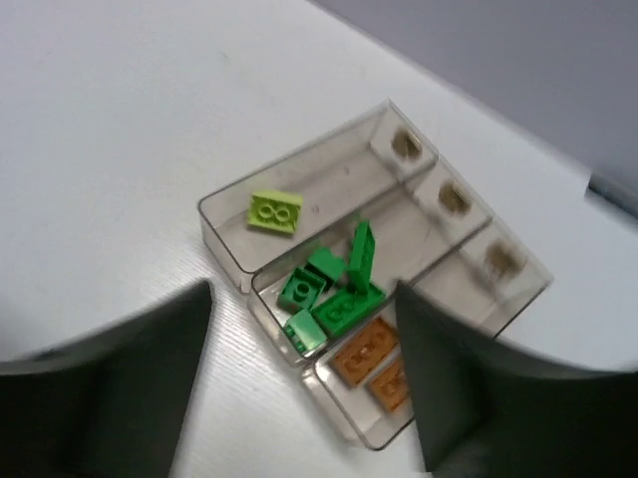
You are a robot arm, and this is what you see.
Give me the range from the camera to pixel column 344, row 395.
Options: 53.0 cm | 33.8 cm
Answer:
33.8 cm
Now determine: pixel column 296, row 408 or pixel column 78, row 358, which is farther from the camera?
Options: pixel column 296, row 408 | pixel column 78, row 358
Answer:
pixel column 296, row 408
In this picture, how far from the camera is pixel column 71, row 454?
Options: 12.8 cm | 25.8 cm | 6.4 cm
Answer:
6.4 cm
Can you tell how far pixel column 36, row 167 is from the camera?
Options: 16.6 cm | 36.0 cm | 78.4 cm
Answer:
36.0 cm
